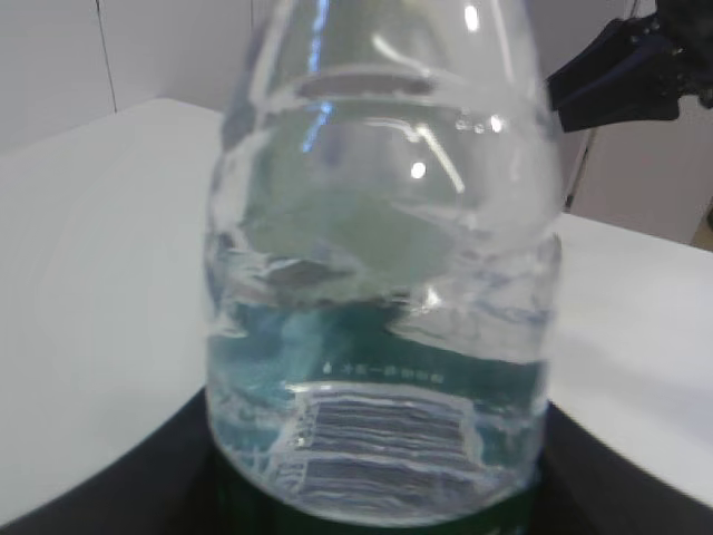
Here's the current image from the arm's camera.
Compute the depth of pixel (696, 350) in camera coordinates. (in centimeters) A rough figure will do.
57 cm.

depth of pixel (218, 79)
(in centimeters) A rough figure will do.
120 cm.

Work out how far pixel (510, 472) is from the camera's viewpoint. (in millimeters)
94 mm.

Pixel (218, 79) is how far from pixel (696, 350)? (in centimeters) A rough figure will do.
102 cm.

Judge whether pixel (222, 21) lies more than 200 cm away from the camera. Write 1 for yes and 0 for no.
0

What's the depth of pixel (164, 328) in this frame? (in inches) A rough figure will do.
22 in.

